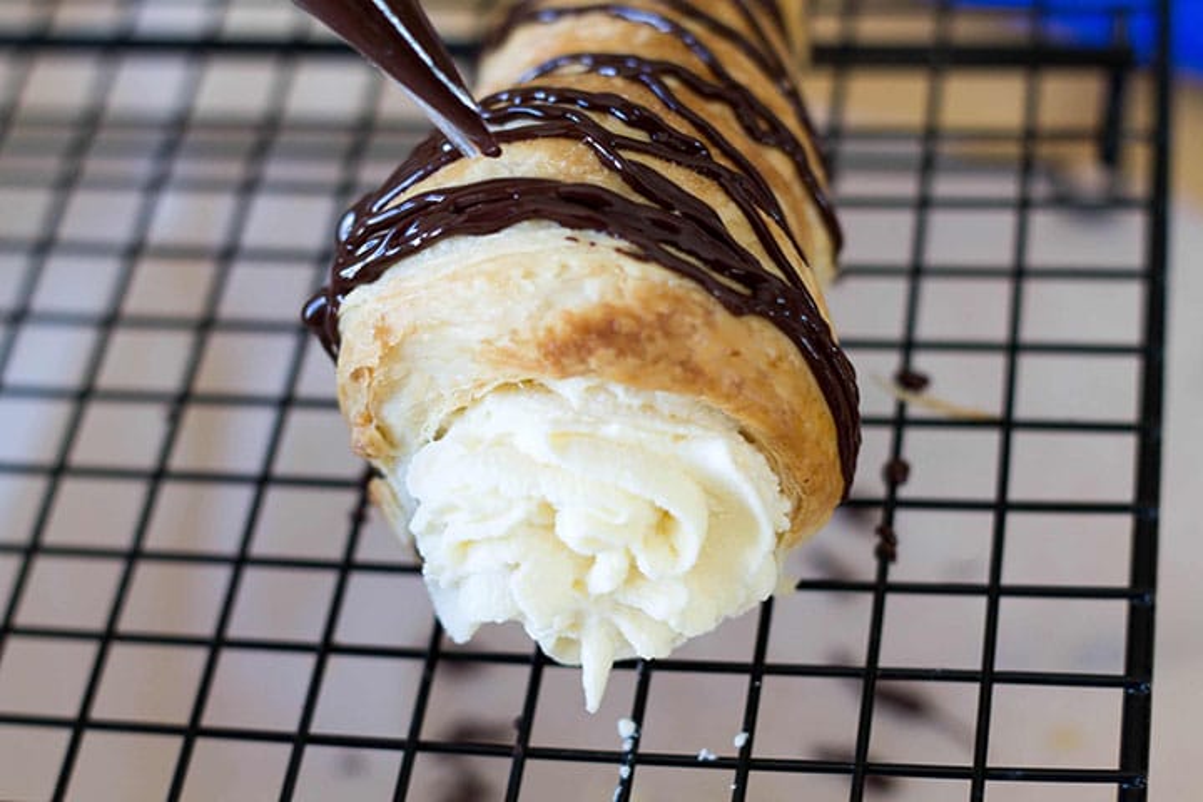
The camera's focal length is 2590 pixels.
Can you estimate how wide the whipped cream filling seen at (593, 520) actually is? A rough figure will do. About 0.04 m, judging by the image.
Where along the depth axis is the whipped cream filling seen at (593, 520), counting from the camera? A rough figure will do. It's about 0.26 m away.
